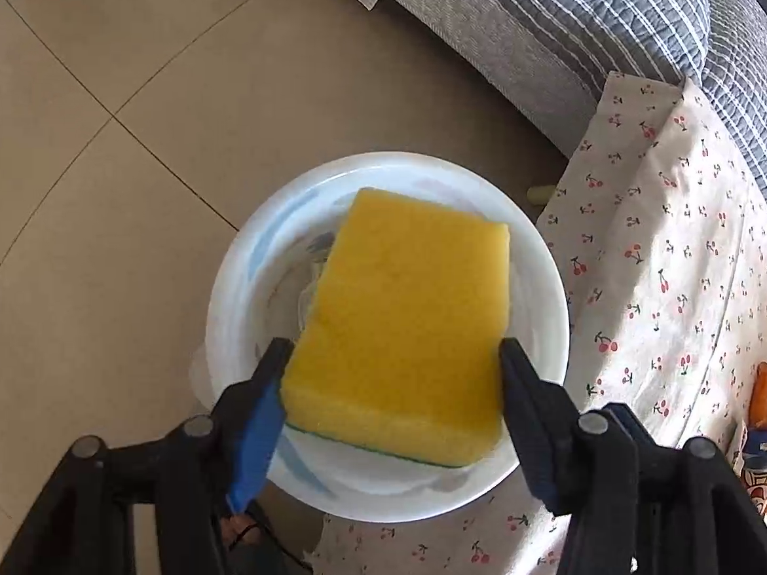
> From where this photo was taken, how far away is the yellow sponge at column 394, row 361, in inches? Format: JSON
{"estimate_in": 4.1}
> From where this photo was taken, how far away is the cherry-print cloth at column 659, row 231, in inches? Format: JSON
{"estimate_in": 9.7}
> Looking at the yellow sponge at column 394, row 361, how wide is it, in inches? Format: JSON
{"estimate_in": 2.1}
